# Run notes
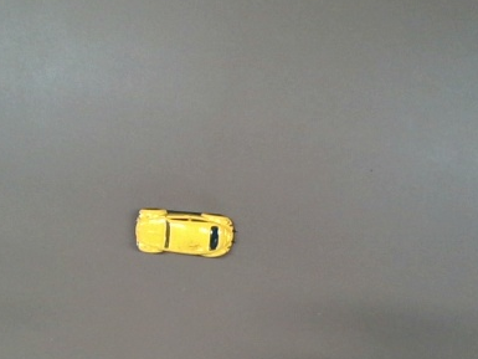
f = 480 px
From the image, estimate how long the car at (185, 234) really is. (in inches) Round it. 4 inches.
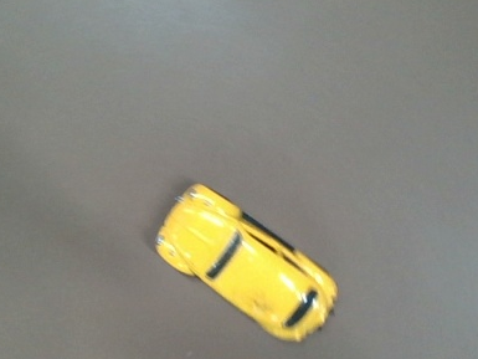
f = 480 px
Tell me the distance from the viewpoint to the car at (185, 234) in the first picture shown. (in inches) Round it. 20 inches.
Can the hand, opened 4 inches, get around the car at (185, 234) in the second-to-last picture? Yes.
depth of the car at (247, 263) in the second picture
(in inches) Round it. 10 inches.
